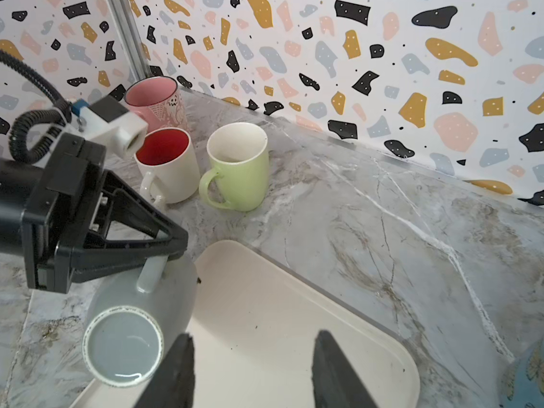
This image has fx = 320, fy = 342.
Let's figure out how wide the green mug @ (237, 144) is.
a) 4.2 cm
b) 15.3 cm
c) 8.0 cm
d) 2.2 cm
Answer: c
How long would the green mug @ (237, 144) be if I held it up to a ruler?
a) 23.5 cm
b) 11.7 cm
c) 2.9 cm
d) 5.8 cm
Answer: b
What's the range from the camera to the green mug @ (237, 144)?
a) 46.7 cm
b) 6.8 cm
c) 24.6 cm
d) 12.9 cm
Answer: a
How far off is the pink mug @ (151, 91) from whoever took this picture?
a) 54.9 cm
b) 105.2 cm
Answer: a
